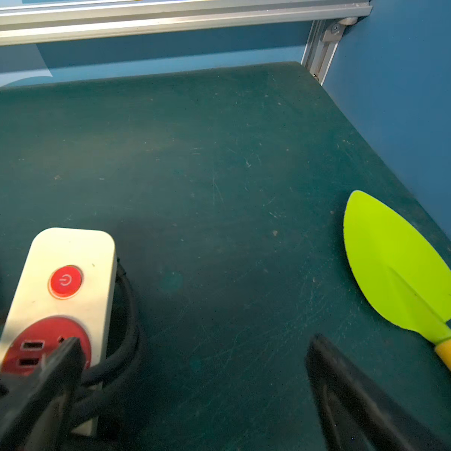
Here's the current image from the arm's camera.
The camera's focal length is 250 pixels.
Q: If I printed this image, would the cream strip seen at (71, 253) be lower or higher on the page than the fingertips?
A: higher
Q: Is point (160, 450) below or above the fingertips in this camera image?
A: below
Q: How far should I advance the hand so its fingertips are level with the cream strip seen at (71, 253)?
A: 0.054 m
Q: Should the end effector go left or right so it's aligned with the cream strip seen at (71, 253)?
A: left
